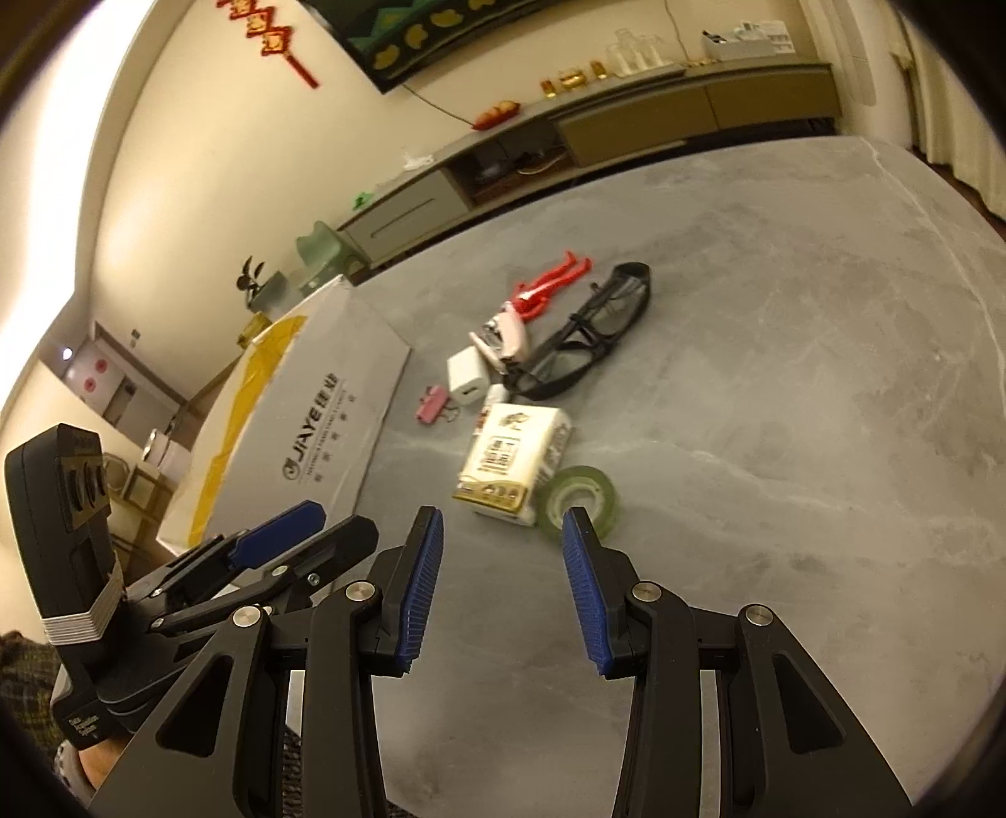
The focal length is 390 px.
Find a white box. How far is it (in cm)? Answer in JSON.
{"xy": [515, 455], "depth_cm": 23.7}
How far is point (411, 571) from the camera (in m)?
0.084
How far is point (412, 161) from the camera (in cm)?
154.6
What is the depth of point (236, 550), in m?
0.157
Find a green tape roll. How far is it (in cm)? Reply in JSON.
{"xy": [585, 487], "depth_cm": 22.4}
